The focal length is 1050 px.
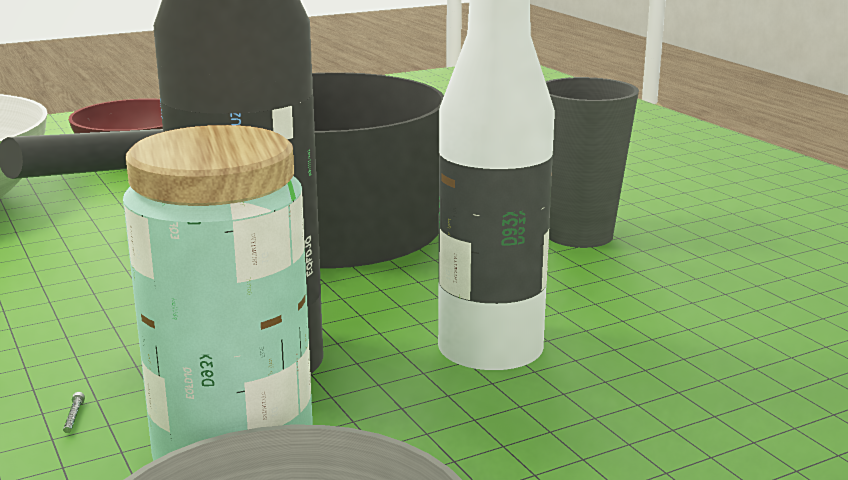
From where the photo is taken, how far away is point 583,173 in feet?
2.333

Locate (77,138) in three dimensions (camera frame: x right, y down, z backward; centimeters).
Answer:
(-18.9, -5.5, -57.3)

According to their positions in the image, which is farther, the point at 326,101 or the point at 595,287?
the point at 326,101

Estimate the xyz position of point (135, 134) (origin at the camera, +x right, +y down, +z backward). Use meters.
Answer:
(-0.166, -0.061, -0.606)

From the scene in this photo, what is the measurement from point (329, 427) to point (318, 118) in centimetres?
42.2

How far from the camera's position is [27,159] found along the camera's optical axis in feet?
1.785

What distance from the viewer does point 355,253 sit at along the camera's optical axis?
0.702 metres

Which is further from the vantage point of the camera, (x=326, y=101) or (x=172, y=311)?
(x=326, y=101)

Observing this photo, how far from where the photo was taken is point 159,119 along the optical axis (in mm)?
973

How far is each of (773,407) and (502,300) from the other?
148 mm

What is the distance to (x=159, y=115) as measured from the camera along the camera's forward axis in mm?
974

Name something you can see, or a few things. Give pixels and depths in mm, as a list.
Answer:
- bolt (73, 412): 523 mm

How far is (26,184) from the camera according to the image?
86.5 cm

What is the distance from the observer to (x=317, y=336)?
0.570 metres

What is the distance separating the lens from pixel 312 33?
196.43 inches

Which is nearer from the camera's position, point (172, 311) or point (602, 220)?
point (172, 311)

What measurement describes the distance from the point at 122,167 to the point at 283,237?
0.205 metres

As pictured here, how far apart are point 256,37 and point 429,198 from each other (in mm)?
265
